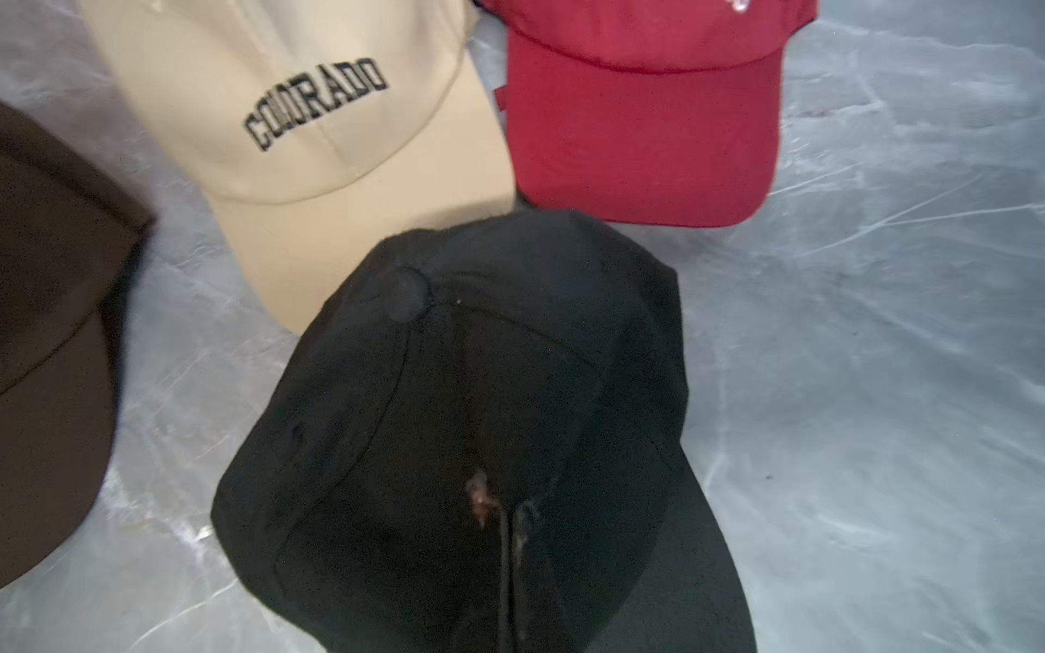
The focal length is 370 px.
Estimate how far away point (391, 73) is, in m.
0.190
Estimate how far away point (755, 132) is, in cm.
19.7
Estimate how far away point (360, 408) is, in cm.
11.7
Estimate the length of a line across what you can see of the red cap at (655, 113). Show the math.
Actual size ≈ 15.6 cm
Endpoints: (508, 113), (779, 113)
Apparent size = 779 - 508 = 271 px
